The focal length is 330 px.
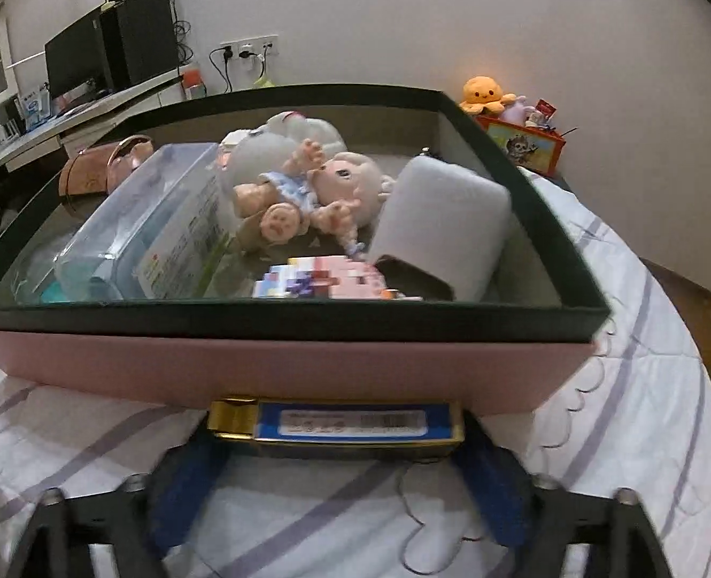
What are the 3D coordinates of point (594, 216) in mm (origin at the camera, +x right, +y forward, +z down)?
(197, 217, -66)

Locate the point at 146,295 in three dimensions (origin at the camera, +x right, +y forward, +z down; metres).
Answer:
(-0.068, 0.092, 0.000)

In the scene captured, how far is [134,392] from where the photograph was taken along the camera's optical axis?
9.9 cm

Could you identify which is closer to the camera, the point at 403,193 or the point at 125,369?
the point at 125,369

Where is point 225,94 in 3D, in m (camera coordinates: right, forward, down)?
(-0.103, 0.225, -0.165)

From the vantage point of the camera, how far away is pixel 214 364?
81 millimetres

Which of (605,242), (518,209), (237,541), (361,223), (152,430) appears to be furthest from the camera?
(605,242)

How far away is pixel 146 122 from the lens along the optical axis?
0.228 meters

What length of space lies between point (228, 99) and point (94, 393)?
23.8 cm

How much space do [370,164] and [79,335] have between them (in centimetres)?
14.2

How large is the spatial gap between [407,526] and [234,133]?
0.254 metres

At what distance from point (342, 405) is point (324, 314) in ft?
0.128

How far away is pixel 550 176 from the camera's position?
3.252 ft

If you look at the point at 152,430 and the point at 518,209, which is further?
the point at 518,209

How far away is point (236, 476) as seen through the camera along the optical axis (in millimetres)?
91

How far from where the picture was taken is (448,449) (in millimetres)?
92

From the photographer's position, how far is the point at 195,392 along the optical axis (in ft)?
0.312

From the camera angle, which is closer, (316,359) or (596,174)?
(316,359)

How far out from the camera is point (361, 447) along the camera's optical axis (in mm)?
89

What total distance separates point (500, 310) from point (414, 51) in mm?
1258

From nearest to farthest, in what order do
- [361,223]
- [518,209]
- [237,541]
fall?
[237,541] → [518,209] → [361,223]

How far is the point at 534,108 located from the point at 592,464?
1.243 metres

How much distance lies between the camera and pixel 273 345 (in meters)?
0.075
